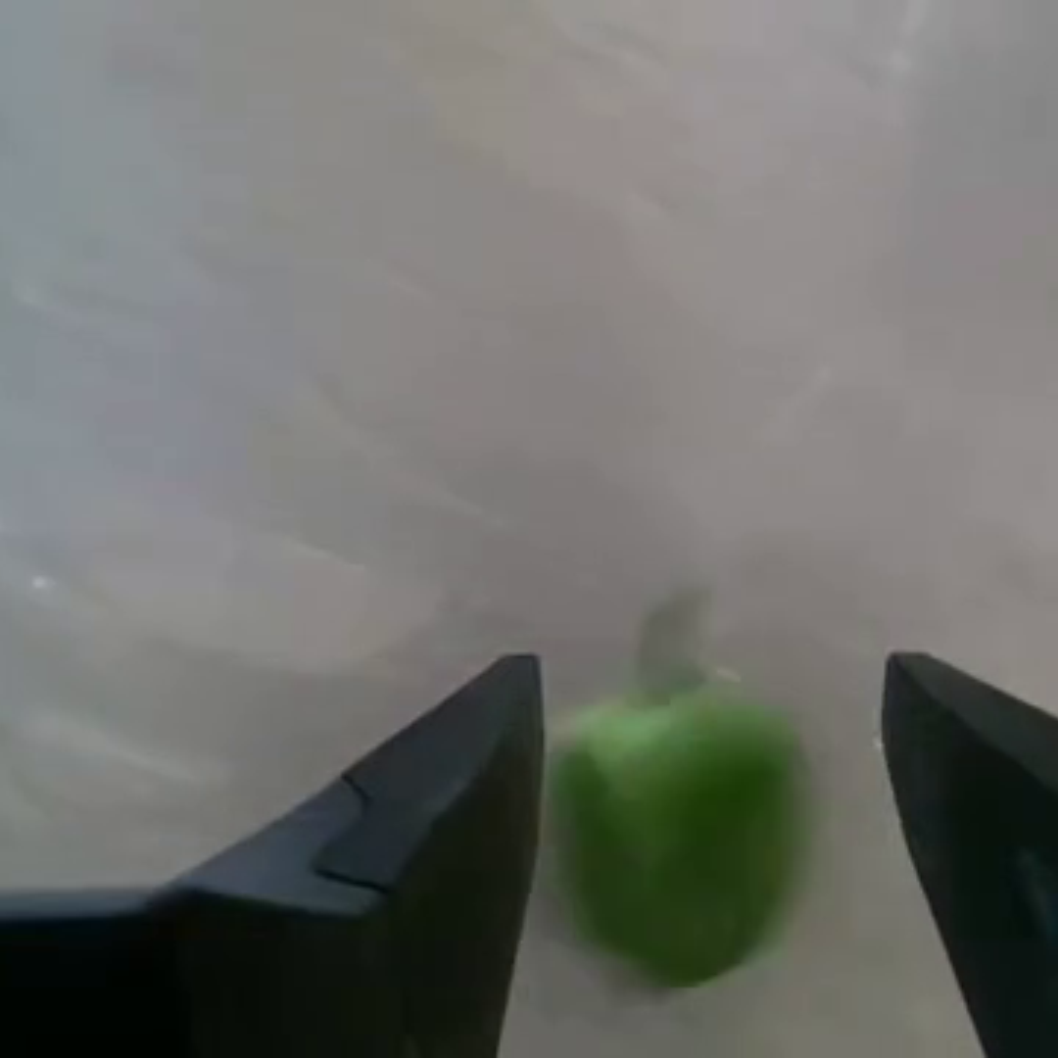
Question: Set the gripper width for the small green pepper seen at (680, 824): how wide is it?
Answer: ~3.8cm

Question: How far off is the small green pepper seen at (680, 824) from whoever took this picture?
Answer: ~13.5cm

